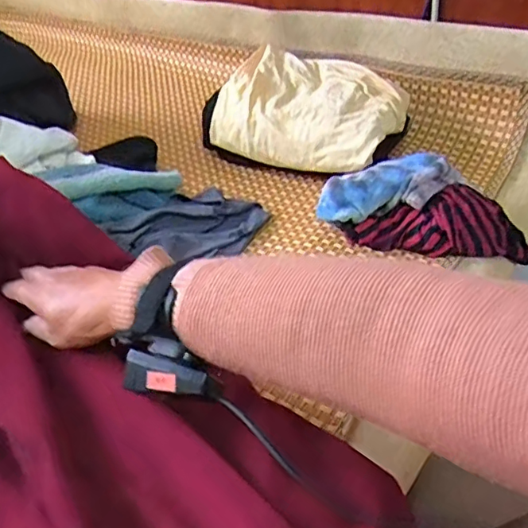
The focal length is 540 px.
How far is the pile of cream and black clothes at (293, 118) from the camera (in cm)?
78.9
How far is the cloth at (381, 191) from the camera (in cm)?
63.3
